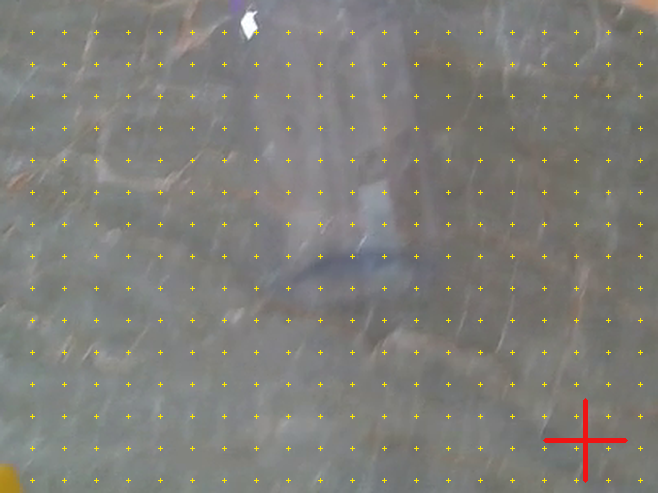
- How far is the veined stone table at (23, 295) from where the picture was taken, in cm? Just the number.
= 21.4
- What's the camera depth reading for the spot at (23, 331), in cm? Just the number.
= 21.0
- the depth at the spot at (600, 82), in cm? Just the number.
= 22.5
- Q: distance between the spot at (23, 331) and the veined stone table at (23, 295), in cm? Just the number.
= 1.2
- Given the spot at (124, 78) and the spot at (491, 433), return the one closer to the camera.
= spot at (491, 433)
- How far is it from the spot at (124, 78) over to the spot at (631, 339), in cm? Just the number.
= 19.8
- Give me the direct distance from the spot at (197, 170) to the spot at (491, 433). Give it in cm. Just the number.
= 13.1
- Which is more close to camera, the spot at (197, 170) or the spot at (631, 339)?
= spot at (631, 339)
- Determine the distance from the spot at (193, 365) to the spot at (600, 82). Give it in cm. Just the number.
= 17.1
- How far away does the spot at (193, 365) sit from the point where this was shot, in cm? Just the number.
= 20.2
